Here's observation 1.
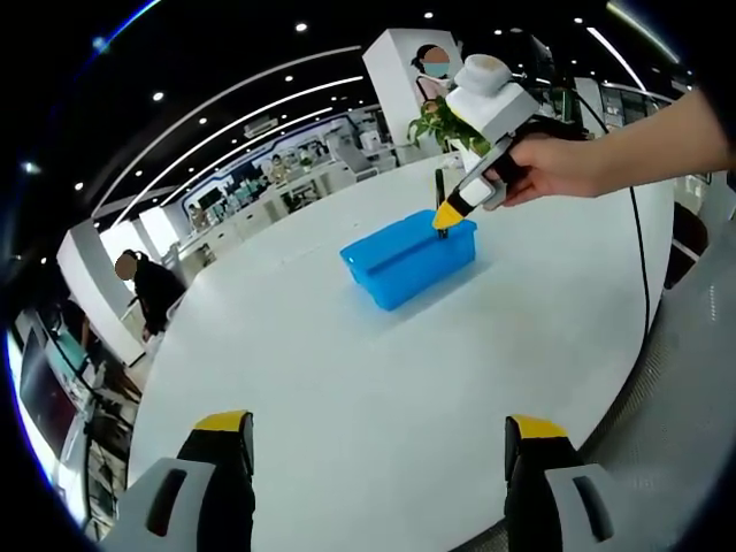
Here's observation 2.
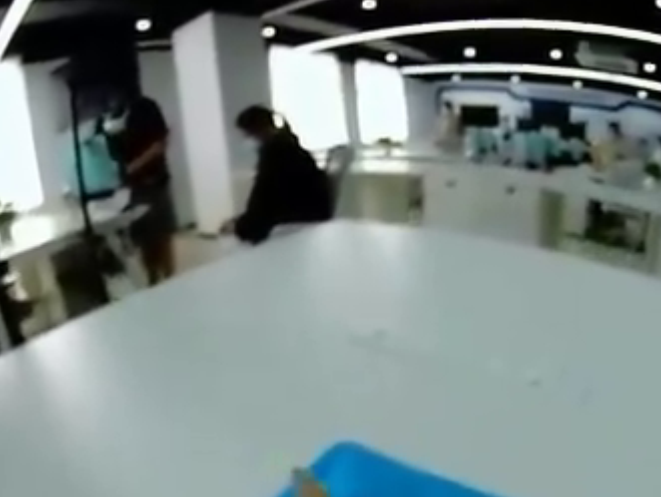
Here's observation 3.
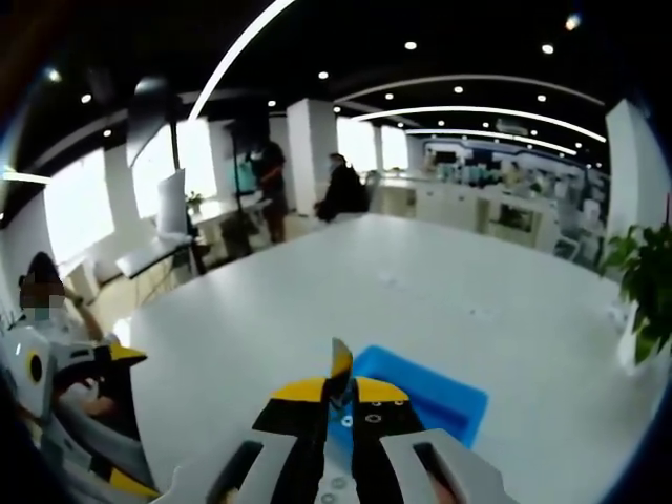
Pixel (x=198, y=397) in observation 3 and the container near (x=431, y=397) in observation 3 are 32.9cm apart.
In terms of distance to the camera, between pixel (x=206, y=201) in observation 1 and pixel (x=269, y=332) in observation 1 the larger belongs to pixel (x=206, y=201) in observation 1.
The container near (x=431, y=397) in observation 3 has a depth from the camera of 22.9cm.
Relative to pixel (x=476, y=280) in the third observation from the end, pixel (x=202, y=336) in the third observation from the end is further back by 12.3cm.
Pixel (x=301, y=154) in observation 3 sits 337.5cm from the camera.
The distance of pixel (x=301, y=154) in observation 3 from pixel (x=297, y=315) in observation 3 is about 359.0cm.
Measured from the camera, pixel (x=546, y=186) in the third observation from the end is 19.0cm away.
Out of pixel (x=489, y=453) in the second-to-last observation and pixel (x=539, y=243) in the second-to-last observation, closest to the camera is pixel (x=489, y=453) in the second-to-last observation.
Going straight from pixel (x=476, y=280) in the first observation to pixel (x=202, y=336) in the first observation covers 53.7cm.
